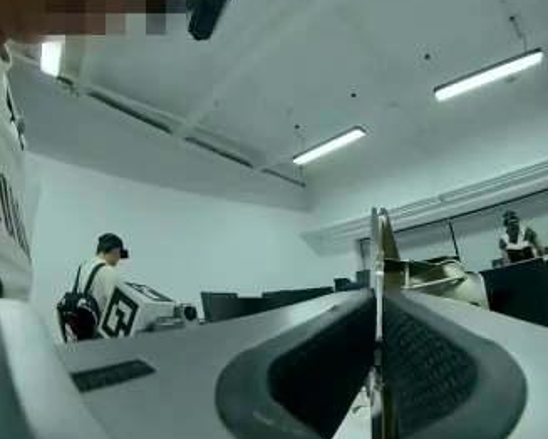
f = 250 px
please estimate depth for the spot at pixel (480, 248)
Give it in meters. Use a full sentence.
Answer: Looking through the camera, the spot at pixel (480, 248) is about 2.98 m away.
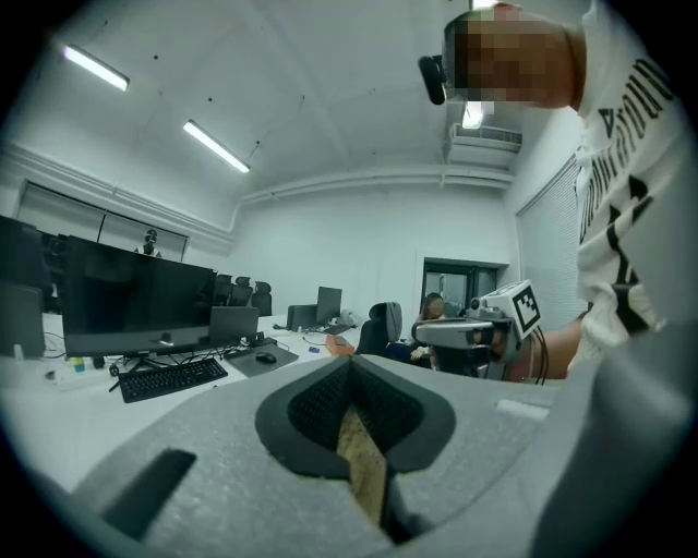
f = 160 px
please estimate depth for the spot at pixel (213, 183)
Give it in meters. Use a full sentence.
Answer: Looking through the camera, the spot at pixel (213, 183) is about 2.63 m away.
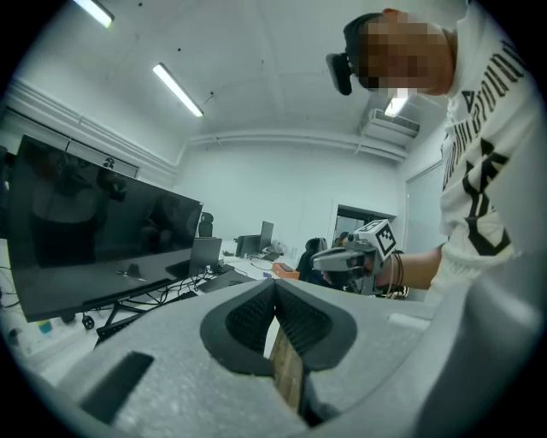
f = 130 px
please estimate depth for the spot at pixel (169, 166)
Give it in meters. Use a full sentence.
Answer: Looking through the camera, the spot at pixel (169, 166) is about 2.57 m away.
